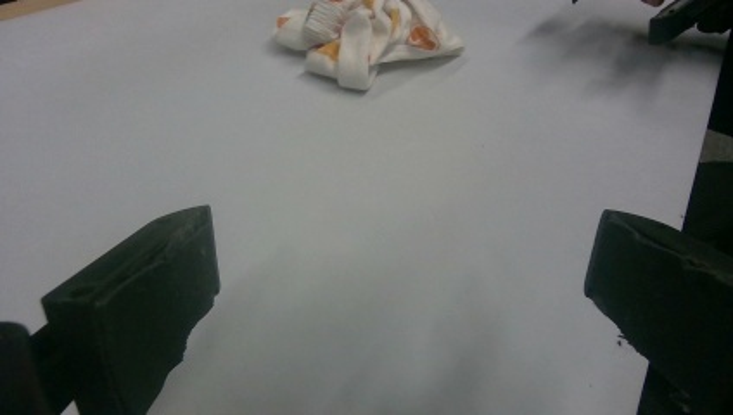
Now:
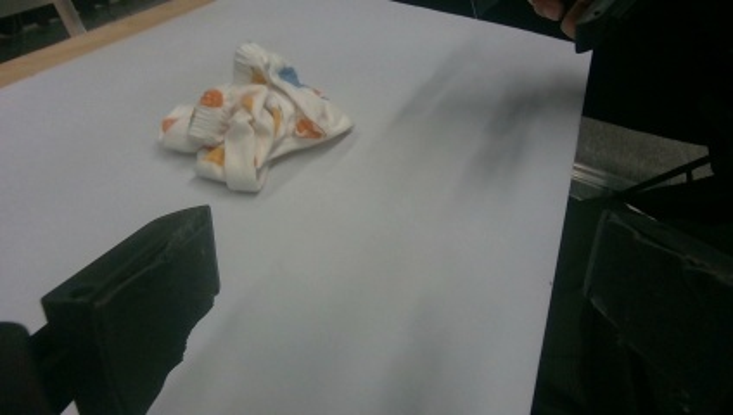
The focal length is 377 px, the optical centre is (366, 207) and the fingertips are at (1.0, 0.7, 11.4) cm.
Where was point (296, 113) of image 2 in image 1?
[413, 19]
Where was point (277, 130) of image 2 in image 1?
[393, 32]
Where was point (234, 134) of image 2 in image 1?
[352, 27]
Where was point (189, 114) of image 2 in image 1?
[305, 11]
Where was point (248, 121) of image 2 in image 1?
[367, 16]
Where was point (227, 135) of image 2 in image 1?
[344, 30]
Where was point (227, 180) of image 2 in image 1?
[338, 75]
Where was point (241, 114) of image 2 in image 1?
[361, 8]
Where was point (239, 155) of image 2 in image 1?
[354, 49]
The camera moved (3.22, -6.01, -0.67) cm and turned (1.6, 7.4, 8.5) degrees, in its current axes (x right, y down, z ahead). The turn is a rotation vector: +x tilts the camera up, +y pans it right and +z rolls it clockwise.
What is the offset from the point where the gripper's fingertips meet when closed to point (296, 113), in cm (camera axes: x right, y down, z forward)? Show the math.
Match in image 1: (413, 19)
Lens distortion: small
With the camera's turn undone = (413, 19) rotated by (-1.6, -7.4, -8.5) degrees = (337, 31)
Shift in y = 31 − 113 = -82 px
Pixels from centre = 31 − 207 = -176 px
Depth = (focal length × move down − pixels from centre × move ahead) ÷ shift = (377 × (-6.01) − (-176) × (-0.67)) ÷ (-82) = (-2265.77 − 117.92) ÷ (-82) = -2383.69 ÷ (-82) = 29.1 cm
Right of the camera = (x − centre x) × depth ÷ focal length = (296 − 366) × 29.1 ÷ 377 = -5.4 cm
Down from the camera = (y − centre y) × depth ÷ focal length = (113 − 207) × 29.1 ÷ 377 = -7.3 cm
Offset = (right, down, depth) − fingertips = (-5.4, -7.3, 29.1) − (1.0, 0.7, 11.4) = (-6.4, -8.0, 17.7) cm
Between the fingers? no
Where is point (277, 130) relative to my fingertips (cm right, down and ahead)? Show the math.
Match in image 1: (393, 32)
Lens distortion: small
With the camera's turn undone = (393, 32) rotated by (-1.6, -7.4, -8.5) degrees = (319, 46)
Shift in y = 46 − 130 = -84 px
Pixels from centre = 46 − 207 = -161 px
Depth = (focal length × move down − pixels from centre × move ahead) ÷ shift = (377 × (-6.01) − (-161) × (-0.67)) ÷ (-84) = (-2265.77 − 107.87) ÷ (-84) = -2373.64 ÷ (-84) = 28.3 cm
Right of the camera = (x − centre x) × depth ÷ focal length = (277 − 366) × 28.3 ÷ 377 = -6.7 cm
Down from the camera = (y − centre y) × depth ÷ focal length = (130 − 207) × 28.3 ÷ 377 = -5.8 cm
Offset = (right, down, depth) − fingertips = (-6.7, -5.8, 28.3) − (1.0, 0.7, 11.4) = (-7.7, -6.5, 16.9) cm
Between the fingers? no
